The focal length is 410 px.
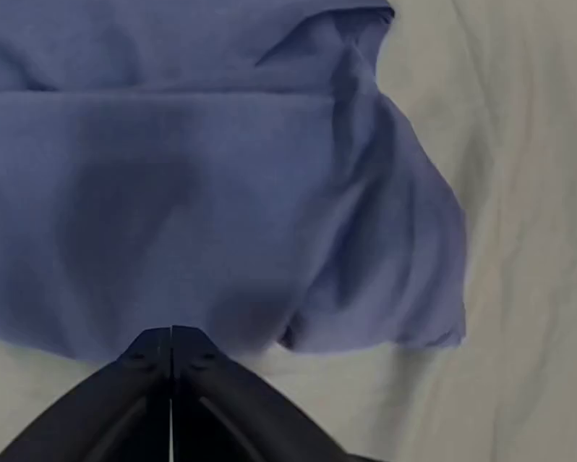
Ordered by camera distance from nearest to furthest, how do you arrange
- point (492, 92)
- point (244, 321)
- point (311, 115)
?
point (244, 321) < point (311, 115) < point (492, 92)

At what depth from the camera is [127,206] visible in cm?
15.8

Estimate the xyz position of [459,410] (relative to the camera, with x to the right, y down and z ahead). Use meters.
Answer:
(0.072, 0.071, 0.151)

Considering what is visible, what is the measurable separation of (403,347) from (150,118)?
0.462 feet

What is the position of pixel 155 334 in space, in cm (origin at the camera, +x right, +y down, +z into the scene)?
(-3.3, 2.8, 10.3)

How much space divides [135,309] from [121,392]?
78 millimetres

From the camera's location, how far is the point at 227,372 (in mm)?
87

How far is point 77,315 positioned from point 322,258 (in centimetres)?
10.0

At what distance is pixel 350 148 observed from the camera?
6.72 inches

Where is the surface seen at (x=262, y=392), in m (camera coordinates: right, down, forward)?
(-0.004, 0.033, 0.082)

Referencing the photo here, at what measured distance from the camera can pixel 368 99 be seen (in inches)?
7.06

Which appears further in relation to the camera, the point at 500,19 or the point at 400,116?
the point at 500,19

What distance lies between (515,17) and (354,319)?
0.704ft

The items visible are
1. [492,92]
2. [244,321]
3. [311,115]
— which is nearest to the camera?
[244,321]

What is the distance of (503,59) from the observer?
0.682 feet

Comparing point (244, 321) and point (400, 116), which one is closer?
point (244, 321)

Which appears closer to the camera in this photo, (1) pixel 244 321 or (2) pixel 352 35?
(1) pixel 244 321

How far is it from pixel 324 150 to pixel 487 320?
3.94 inches

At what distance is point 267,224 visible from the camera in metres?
0.160

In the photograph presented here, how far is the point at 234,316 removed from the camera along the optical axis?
0.495 feet

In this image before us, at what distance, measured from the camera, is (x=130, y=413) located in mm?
72

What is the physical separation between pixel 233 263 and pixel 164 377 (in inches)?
2.81

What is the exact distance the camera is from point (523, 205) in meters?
0.179
